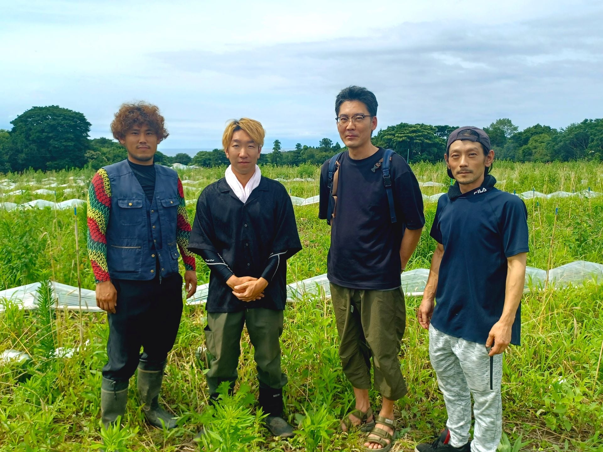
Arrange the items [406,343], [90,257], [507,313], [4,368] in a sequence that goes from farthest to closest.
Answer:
1. [406,343]
2. [4,368]
3. [90,257]
4. [507,313]

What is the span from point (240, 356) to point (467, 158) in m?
2.05

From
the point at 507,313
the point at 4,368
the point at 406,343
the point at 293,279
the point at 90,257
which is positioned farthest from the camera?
the point at 293,279

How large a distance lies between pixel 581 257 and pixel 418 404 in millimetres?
3570

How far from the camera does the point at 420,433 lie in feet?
8.43

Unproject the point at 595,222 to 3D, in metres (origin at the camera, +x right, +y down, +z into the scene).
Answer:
(3.88, -0.05, 5.55)

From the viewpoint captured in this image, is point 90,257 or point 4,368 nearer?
point 90,257

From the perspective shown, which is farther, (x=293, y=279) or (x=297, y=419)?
(x=293, y=279)

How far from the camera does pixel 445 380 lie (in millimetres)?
2201

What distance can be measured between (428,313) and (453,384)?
0.37 m

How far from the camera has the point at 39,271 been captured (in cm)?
392

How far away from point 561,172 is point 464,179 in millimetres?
11665

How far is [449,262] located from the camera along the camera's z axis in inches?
82.2

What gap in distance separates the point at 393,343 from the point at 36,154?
3561 centimetres

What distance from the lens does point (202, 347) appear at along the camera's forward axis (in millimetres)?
3084

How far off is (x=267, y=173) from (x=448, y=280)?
1246 centimetres

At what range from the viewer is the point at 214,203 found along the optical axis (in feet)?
7.75

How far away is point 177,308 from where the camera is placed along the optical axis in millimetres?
2463

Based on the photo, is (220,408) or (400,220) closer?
(220,408)

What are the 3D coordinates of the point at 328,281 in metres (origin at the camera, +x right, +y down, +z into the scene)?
(0.25, 0.52, 3.92)

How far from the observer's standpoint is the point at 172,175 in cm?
250

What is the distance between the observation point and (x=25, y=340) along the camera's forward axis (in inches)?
123

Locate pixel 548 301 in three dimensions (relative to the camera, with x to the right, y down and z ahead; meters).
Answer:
(2.04, 0.62, 3.48)
